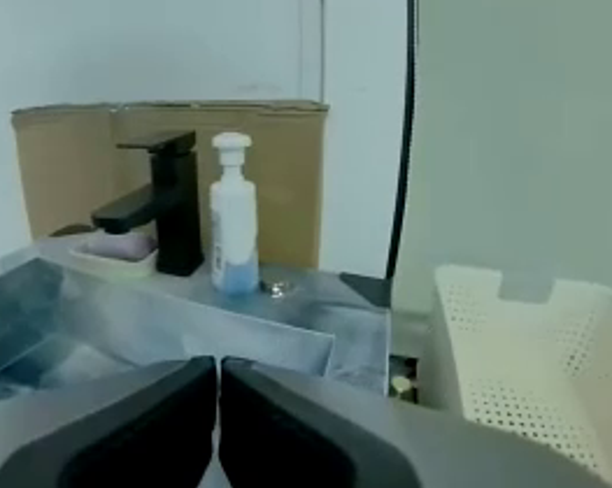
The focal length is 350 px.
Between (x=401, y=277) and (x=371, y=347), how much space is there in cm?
38.8

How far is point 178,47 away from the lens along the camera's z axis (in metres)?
0.416

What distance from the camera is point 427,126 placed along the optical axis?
573 mm

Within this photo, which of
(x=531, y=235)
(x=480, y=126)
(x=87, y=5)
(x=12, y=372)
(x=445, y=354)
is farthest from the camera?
(x=531, y=235)

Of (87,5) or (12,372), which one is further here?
(87,5)

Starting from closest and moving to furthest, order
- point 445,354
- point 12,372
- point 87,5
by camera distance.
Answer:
point 445,354, point 12,372, point 87,5

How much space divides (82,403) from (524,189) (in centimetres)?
68.6

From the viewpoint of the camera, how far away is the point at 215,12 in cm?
39.0

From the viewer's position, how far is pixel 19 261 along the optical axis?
15.04 inches

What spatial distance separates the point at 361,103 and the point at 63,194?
532 millimetres

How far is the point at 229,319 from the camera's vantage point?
356 mm

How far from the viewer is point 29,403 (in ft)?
0.205

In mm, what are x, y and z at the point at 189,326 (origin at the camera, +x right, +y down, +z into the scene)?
(-125, 94, 373)

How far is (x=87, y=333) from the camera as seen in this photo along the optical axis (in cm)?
43.1

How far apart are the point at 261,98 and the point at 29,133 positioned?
47.0 centimetres

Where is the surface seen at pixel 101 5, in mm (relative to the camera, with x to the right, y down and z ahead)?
(-309, -371, 402)

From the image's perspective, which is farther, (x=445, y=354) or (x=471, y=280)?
(x=471, y=280)

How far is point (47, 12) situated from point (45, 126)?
21.3cm

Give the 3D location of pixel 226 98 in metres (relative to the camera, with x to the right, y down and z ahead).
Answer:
(-0.102, -0.196, 0.435)

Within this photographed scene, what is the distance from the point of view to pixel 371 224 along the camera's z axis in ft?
1.461

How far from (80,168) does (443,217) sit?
0.643 metres

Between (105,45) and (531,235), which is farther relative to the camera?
(531,235)

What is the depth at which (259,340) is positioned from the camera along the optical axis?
35.5 centimetres
